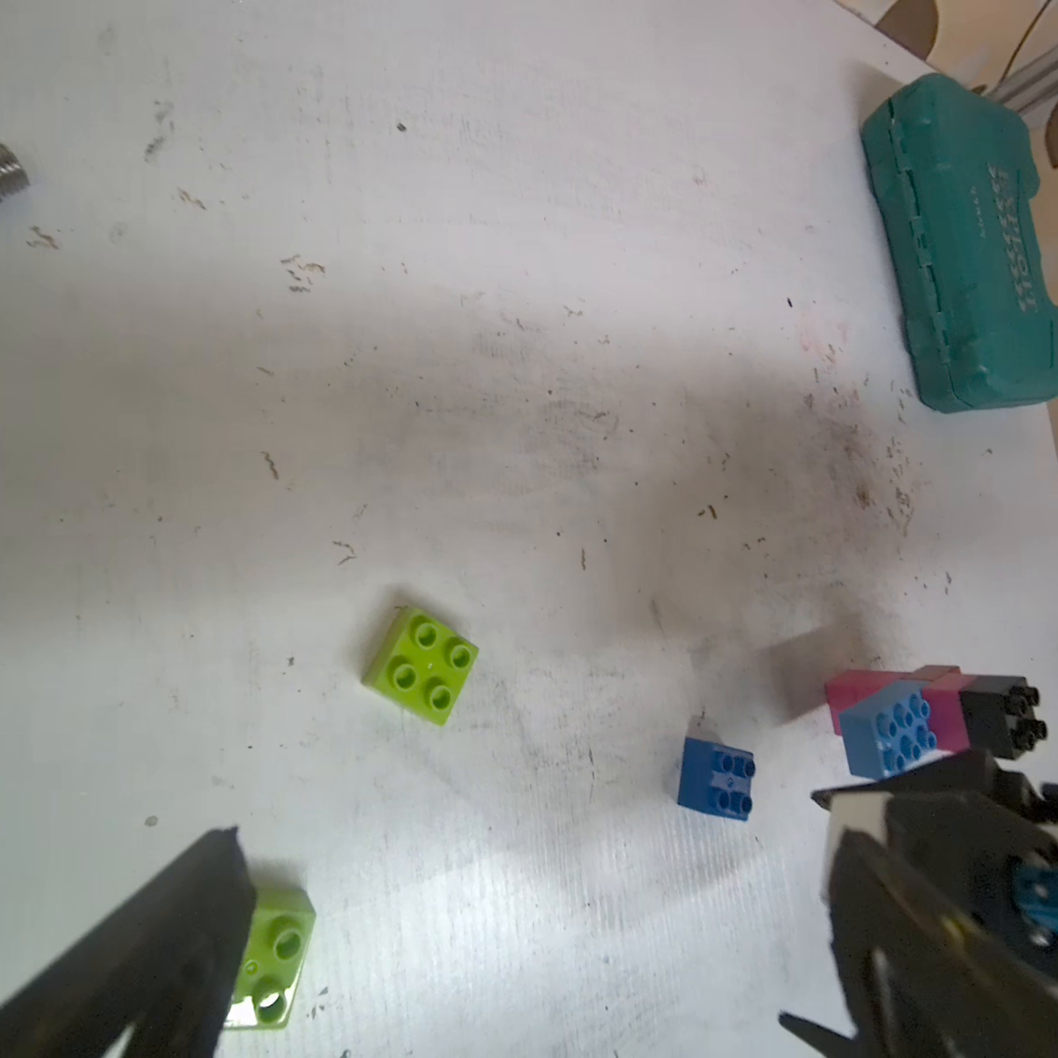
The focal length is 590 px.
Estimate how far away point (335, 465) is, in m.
0.24
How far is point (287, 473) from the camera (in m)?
0.23
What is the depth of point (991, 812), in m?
0.15
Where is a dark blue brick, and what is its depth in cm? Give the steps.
Location: (715, 776)
Endpoints: (681, 772), (751, 786)
Span in pixels = sqrt((751 - 681)^2 + (786 - 772)^2) = 71 px
True span: about 3.7 cm
Distance from the camera = focal length * true span / span in pixels = 590 * 3.7 / 71 = 30.7 cm
